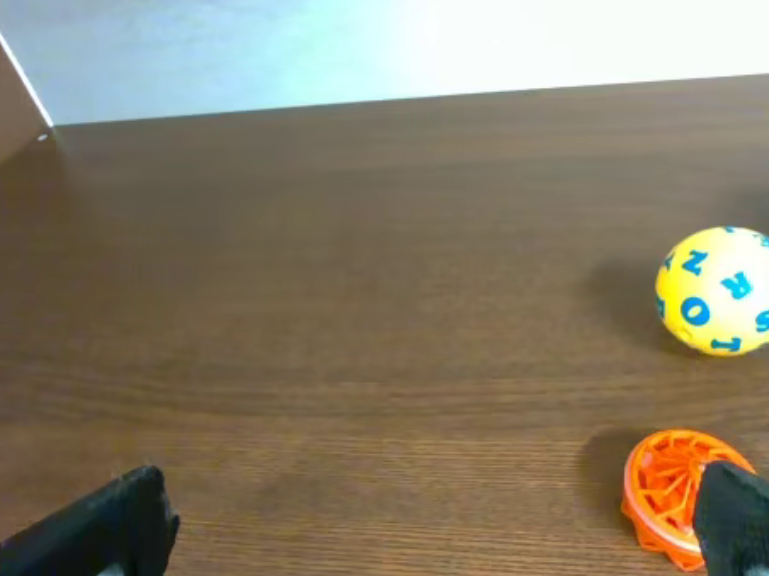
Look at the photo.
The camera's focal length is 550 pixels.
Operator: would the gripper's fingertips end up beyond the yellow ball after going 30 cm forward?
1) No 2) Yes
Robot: 2)
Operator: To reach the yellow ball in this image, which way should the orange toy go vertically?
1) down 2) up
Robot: 2)
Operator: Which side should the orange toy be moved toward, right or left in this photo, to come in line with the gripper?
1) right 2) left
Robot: 2)
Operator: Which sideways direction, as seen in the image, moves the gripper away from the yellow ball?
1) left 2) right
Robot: 1)
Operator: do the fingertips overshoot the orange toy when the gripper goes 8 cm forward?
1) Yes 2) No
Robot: 2)
